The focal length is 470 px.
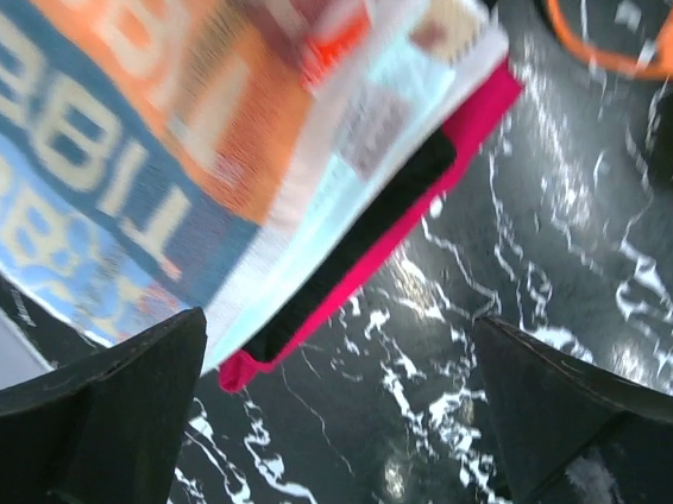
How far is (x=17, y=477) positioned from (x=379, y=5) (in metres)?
0.168

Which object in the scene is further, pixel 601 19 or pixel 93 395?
pixel 601 19

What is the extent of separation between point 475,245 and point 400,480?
19.2 centimetres

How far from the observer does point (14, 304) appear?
0.311m

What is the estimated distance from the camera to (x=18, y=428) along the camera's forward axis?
6.5 cm

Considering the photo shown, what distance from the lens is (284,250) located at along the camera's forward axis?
0.205 metres

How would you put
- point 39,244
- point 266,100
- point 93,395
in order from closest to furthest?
point 93,395
point 266,100
point 39,244

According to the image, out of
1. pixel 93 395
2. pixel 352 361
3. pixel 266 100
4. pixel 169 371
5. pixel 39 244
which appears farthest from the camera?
pixel 352 361

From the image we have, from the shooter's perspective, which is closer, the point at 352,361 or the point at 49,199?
the point at 49,199

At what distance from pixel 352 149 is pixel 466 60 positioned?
53 mm

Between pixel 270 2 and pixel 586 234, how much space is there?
0.629 feet

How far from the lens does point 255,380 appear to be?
0.311m

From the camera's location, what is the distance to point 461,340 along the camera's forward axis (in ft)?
0.916

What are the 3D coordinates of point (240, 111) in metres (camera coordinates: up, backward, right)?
(0.056, -0.187, -0.038)

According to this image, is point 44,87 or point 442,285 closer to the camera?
point 44,87

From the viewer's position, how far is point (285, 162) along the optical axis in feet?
0.628

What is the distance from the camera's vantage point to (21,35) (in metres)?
0.196

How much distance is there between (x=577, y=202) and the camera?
0.237 meters

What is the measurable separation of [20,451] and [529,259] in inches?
9.54

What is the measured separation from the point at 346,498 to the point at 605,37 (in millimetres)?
338

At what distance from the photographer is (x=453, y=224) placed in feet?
0.821

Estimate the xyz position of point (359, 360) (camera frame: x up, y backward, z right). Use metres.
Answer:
(-0.070, -0.294, 0.015)

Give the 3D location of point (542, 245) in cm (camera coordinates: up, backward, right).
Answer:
(0.4, -24.9, 11.2)
